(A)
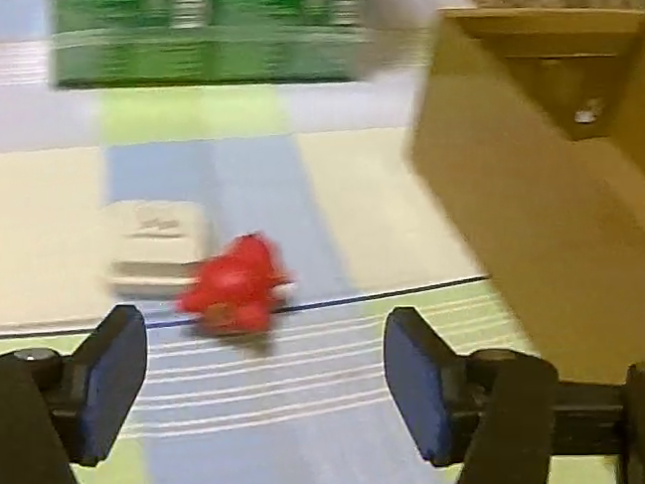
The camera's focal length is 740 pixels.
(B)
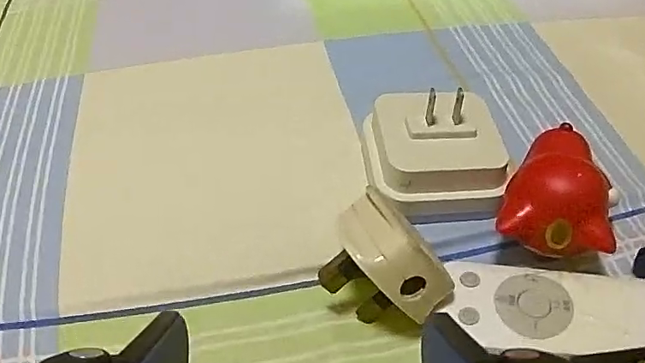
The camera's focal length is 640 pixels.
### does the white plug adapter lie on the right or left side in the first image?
left

